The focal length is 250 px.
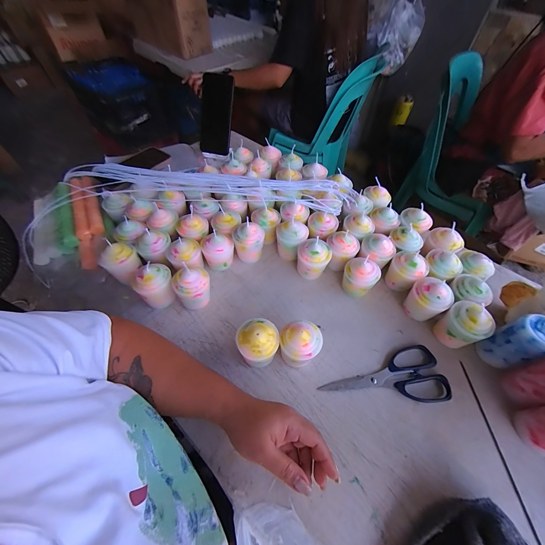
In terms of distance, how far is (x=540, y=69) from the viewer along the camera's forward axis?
71.3cm

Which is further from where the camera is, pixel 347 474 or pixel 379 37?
pixel 379 37

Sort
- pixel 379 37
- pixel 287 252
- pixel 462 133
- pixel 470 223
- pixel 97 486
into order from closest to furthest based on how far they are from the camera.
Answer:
1. pixel 97 486
2. pixel 287 252
3. pixel 462 133
4. pixel 470 223
5. pixel 379 37

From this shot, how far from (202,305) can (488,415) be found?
45.1 cm

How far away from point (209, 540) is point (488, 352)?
1.412 feet

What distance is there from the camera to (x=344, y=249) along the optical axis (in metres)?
0.428

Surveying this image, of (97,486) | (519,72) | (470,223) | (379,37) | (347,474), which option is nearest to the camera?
(97,486)

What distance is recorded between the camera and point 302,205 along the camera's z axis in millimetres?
481

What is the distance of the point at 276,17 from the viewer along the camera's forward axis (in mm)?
1336

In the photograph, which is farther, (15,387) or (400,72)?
(400,72)

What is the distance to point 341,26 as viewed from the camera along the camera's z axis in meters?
0.953

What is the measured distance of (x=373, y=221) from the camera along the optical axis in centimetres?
47.6

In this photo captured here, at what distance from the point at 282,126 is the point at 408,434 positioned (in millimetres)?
1352

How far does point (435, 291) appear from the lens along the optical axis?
370 mm

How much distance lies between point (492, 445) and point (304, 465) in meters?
0.254

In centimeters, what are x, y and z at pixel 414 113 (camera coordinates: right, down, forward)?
(97.5, -109.4, 168.3)

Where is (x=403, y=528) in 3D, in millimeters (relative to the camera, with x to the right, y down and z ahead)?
(145, 283, 271)

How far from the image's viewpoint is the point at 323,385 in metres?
0.355

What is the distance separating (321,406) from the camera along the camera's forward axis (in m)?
0.339

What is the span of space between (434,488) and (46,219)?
78.6 cm

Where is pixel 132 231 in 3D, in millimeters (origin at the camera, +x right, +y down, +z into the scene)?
(-250, -73, 437)

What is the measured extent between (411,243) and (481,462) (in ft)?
1.047

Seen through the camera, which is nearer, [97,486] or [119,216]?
[97,486]
